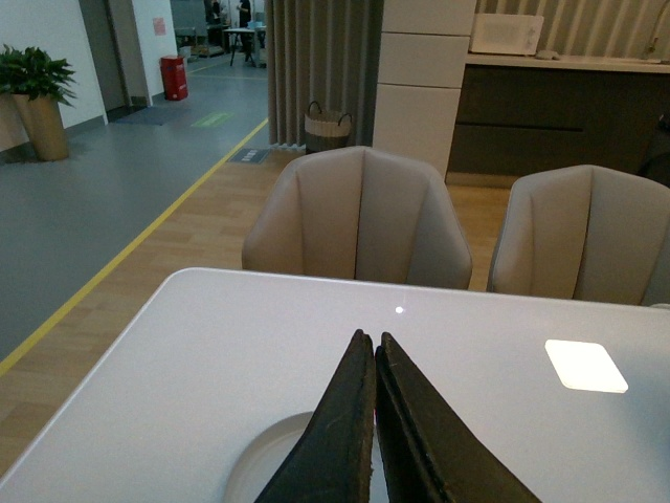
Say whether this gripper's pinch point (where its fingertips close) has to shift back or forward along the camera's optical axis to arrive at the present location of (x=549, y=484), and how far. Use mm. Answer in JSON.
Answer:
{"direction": "forward", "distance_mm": 345}

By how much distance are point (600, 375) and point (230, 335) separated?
1.793ft

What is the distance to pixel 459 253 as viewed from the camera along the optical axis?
2.769ft

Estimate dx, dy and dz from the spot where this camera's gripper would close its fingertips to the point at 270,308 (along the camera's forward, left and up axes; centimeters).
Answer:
(61.6, 11.8, -6.7)

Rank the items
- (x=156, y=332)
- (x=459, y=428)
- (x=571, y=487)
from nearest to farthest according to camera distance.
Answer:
(x=459, y=428)
(x=571, y=487)
(x=156, y=332)

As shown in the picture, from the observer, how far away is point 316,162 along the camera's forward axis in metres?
0.895

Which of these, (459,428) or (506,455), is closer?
(459,428)

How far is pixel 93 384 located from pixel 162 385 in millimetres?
93

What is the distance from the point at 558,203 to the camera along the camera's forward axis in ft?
2.881

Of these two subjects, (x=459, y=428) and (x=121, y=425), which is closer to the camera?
(x=459, y=428)

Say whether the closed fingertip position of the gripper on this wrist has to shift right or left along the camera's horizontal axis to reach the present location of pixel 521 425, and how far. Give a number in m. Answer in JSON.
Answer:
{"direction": "right", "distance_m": 0.224}

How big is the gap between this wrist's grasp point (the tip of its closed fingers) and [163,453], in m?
0.461

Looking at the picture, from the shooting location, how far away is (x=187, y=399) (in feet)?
1.757

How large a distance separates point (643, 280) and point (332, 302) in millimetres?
690

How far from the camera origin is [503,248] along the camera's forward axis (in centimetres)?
84.0

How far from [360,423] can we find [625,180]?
103.3 centimetres

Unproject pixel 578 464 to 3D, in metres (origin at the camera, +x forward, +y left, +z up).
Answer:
(0.468, -0.276, -0.235)

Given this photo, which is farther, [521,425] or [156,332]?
[156,332]

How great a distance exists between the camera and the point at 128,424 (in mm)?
500

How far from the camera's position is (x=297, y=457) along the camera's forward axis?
62 millimetres

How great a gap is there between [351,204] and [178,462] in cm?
61.8

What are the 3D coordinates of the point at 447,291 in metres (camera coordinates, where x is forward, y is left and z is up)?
(0.777, -0.211, -0.065)

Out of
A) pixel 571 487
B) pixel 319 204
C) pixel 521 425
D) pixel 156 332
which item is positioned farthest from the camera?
pixel 319 204

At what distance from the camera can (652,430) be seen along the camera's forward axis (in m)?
0.511

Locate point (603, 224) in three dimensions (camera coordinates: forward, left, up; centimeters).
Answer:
(89.0, -57.9, 6.9)

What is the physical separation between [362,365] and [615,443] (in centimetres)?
56.2

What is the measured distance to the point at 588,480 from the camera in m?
0.452
